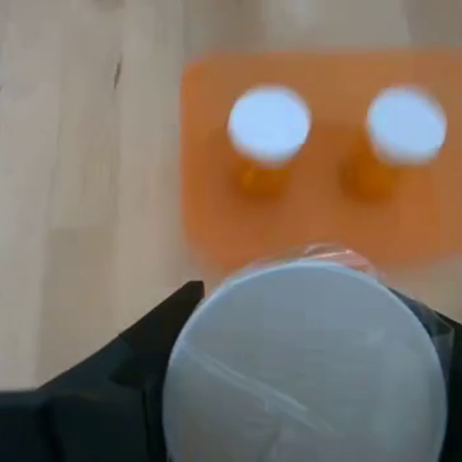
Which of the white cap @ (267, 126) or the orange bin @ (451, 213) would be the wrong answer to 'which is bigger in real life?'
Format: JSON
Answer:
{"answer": "the white cap"}
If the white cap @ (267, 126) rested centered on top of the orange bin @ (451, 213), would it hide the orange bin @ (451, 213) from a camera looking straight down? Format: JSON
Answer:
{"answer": "no"}
